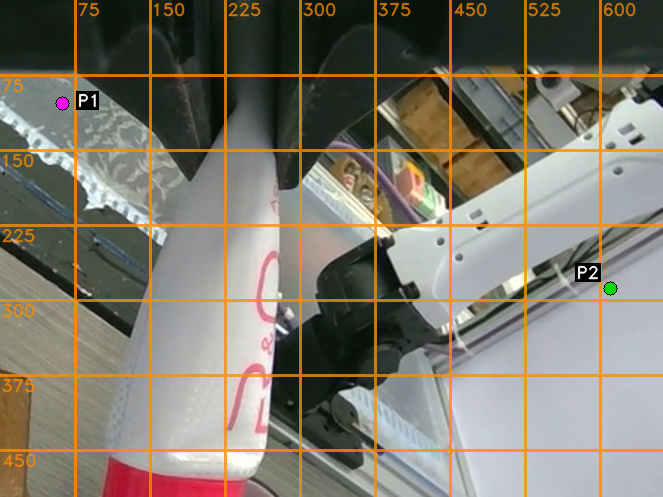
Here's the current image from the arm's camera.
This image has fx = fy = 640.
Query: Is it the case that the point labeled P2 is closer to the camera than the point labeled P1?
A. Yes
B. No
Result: B.
